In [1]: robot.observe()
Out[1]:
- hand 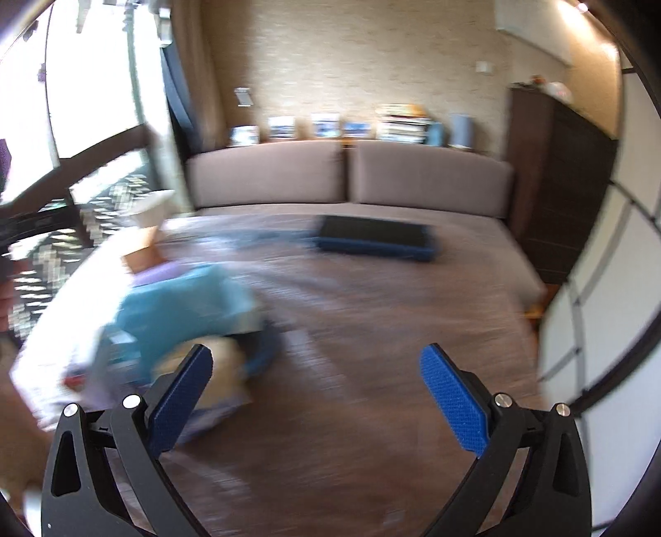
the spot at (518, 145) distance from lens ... 102.9 cm
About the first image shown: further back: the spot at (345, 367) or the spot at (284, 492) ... The spot at (345, 367)
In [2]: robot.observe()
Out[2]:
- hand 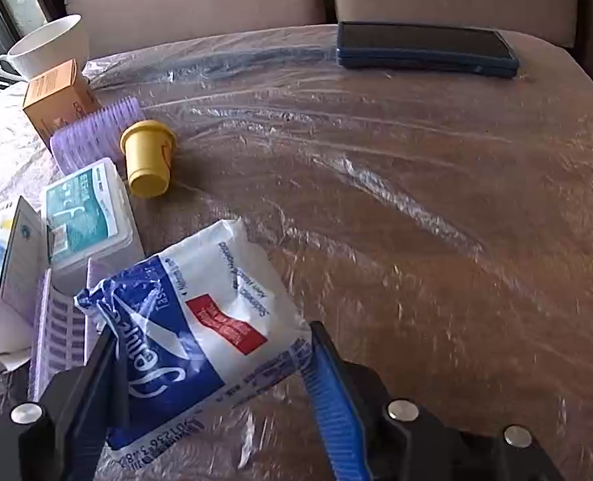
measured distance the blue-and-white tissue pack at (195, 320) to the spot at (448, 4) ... 146.1 cm
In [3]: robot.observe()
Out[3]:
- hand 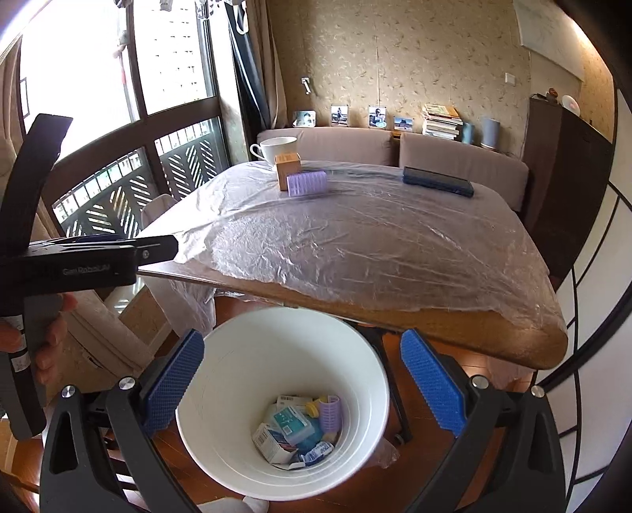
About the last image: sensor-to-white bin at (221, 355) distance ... 35.8 cm
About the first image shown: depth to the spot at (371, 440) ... 14.6 cm
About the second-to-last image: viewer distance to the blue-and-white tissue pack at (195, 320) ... 10.7 cm
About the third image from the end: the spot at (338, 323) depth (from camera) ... 22.7 cm
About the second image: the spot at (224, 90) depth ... 32.1 cm
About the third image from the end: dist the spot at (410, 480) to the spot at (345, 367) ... 10.2 cm
